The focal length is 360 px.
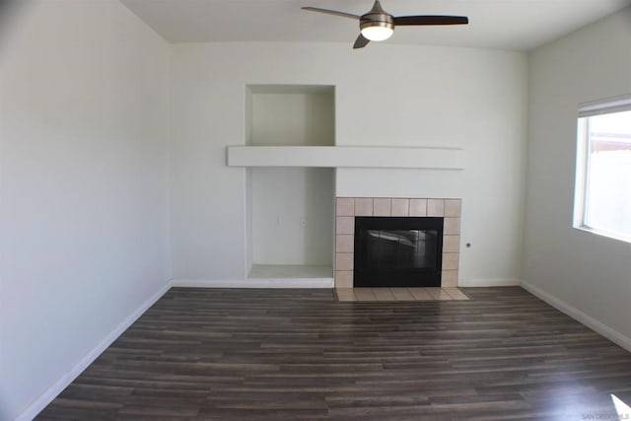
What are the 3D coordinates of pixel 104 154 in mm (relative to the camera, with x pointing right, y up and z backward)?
(-1536, 408, -2639)

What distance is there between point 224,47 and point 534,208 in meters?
3.70

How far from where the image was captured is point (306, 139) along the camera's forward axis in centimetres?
437

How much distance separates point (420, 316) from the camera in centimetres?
330

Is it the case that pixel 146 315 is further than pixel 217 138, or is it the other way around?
pixel 217 138

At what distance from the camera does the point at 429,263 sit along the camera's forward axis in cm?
411

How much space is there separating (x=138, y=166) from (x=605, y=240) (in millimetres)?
3991

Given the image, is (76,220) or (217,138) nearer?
(76,220)

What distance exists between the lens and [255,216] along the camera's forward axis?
4.50 meters

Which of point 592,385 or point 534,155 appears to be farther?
point 534,155

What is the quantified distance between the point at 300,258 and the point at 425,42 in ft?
9.21

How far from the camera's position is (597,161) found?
3.17 meters

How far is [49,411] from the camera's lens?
6.59 feet

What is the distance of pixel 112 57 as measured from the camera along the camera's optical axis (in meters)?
2.74

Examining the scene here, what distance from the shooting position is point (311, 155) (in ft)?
12.6

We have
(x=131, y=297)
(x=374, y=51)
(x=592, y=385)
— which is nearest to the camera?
(x=592, y=385)

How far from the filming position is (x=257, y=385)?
7.42ft

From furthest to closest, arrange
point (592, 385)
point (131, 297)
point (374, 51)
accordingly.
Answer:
1. point (374, 51)
2. point (131, 297)
3. point (592, 385)

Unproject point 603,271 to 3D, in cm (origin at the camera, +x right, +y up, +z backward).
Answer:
(239, -51, -301)

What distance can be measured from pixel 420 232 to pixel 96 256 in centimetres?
312

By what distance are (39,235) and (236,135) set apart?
221cm

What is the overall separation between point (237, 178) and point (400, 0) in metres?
2.27

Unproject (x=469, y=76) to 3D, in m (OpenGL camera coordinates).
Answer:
(1.66, 1.44, -3.91)
